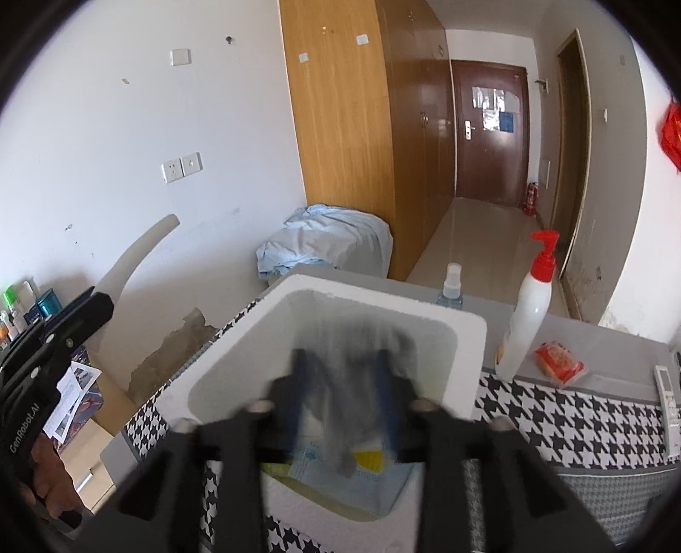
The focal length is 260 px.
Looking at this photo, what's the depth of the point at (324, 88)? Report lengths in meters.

1.074 m

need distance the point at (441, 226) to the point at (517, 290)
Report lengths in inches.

45.5 in

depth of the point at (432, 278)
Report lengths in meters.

1.775 m

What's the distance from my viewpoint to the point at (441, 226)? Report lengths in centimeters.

247.7 cm

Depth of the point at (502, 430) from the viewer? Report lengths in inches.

2.4 in

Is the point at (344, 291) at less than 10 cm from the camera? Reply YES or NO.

NO

